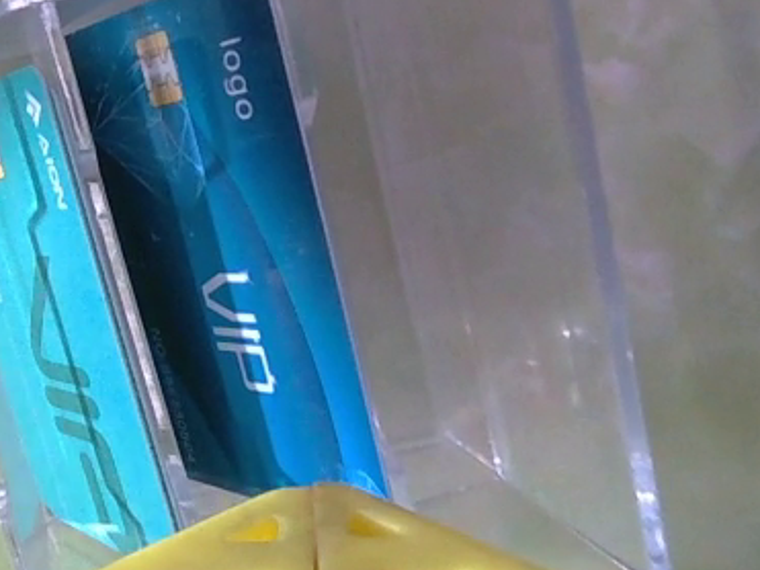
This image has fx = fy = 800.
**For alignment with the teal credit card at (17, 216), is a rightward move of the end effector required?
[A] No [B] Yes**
A

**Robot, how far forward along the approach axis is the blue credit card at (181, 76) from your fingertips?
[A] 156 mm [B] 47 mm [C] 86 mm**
B

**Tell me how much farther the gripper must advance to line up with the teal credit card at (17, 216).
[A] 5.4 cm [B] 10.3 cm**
A

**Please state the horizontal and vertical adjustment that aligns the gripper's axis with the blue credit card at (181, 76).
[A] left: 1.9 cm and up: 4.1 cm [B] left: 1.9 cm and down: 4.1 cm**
A

